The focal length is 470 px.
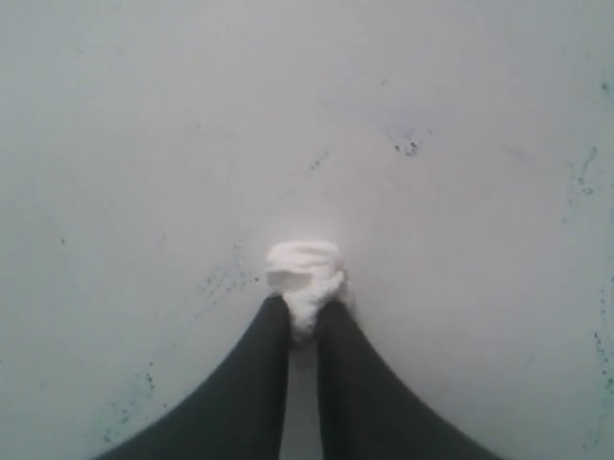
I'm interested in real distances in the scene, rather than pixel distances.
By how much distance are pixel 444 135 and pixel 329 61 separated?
0.123 feet

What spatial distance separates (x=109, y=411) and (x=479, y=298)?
0.333 feet

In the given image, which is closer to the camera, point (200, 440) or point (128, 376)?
point (200, 440)

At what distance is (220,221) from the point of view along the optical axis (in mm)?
128

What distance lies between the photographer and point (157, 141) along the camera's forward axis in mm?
130

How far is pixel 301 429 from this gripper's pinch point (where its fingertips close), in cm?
2.5

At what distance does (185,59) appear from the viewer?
13.2 cm

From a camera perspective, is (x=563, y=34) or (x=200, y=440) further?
(x=563, y=34)

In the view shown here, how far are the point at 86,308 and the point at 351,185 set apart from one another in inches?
3.07

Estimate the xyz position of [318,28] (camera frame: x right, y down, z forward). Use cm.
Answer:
(0.4, -5.1, 13.2)

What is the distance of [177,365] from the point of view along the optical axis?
4.94 inches

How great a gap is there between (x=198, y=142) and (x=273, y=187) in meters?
0.024

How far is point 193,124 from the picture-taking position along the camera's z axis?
130 mm

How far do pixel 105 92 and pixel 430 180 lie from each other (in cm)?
9.2

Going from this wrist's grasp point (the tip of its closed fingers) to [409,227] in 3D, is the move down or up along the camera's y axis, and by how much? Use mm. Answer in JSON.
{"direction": "up", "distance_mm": 27}

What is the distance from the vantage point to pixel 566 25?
0.131 m

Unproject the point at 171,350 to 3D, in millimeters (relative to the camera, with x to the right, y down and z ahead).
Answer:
(-36, 37, 126)

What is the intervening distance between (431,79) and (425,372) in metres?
0.080

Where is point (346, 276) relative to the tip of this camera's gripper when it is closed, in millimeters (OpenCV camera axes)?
(11, -14, 7)

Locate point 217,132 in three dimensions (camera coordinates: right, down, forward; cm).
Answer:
(-2.4, -2.1, 13.0)

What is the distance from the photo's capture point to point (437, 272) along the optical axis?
127 millimetres

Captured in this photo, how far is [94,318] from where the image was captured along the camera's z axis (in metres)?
0.127

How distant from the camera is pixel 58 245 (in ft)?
0.420

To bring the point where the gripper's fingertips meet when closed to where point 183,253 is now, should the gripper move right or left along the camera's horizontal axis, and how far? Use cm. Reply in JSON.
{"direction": "left", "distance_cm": 3.2}

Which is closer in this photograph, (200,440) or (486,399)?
(200,440)
